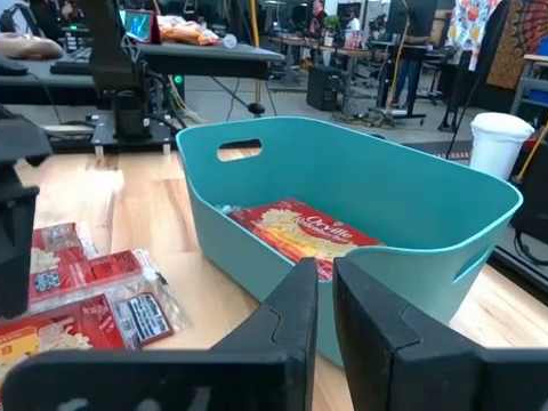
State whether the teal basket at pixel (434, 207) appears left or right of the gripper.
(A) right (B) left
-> A
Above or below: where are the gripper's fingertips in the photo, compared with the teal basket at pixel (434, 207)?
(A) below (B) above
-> A
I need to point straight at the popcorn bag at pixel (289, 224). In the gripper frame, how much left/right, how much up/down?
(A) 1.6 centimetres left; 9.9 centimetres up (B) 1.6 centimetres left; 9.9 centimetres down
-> B
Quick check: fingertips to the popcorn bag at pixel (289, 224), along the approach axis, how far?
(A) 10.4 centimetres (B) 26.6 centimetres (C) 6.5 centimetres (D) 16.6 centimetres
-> B
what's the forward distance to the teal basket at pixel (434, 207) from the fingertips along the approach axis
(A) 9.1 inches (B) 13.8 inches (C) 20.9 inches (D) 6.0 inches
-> A
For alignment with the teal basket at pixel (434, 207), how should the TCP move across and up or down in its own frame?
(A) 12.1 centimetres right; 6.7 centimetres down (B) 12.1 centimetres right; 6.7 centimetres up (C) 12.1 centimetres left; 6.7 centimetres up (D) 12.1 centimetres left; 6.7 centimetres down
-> A
